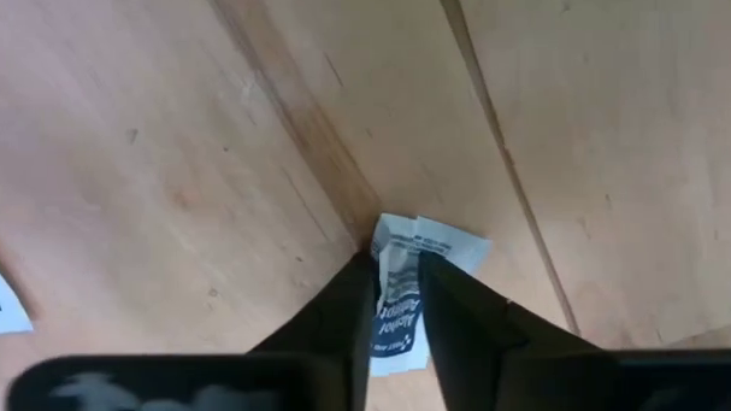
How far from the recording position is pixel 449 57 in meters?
0.087

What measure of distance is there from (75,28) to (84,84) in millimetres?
12

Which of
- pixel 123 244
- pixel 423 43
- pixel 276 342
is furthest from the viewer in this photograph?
pixel 123 244

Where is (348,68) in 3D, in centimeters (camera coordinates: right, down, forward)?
(-0.4, -3.1, 8.8)

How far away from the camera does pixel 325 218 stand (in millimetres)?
104

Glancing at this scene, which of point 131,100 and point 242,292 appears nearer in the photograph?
point 131,100

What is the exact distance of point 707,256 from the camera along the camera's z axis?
106mm

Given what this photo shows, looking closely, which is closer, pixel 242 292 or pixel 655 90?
pixel 655 90

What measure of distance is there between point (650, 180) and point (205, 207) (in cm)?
11.3

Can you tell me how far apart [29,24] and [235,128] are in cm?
4.6

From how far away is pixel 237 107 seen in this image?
0.091 m

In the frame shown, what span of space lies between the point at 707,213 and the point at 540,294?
4.6 centimetres

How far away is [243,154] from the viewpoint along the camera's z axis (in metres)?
0.096

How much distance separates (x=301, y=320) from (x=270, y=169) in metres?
0.043

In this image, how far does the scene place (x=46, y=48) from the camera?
8.5 centimetres

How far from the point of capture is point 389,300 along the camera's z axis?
107 millimetres

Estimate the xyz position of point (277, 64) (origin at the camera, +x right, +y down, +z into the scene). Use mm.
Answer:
(-20, -31, 87)

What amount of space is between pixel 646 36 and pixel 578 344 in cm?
6.6

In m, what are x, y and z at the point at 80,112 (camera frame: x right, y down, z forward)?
(-0.067, -0.022, 0.091)

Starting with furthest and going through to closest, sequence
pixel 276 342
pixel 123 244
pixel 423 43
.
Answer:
pixel 123 244 → pixel 423 43 → pixel 276 342

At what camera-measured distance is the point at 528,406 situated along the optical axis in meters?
0.056

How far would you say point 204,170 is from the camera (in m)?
0.098
